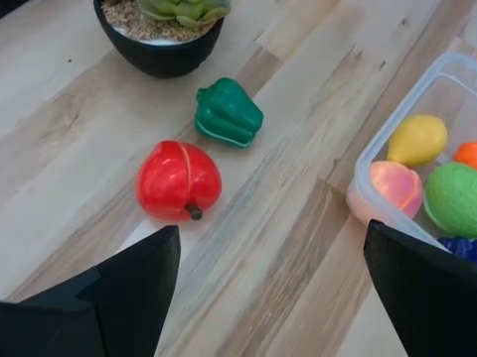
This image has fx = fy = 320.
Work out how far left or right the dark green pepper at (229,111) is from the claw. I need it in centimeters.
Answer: left 2.0
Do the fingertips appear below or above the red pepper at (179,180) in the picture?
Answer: below
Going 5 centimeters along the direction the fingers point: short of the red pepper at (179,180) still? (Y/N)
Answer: Y
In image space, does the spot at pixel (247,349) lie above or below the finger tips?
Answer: below
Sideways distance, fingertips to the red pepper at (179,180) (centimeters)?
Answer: left 5.1
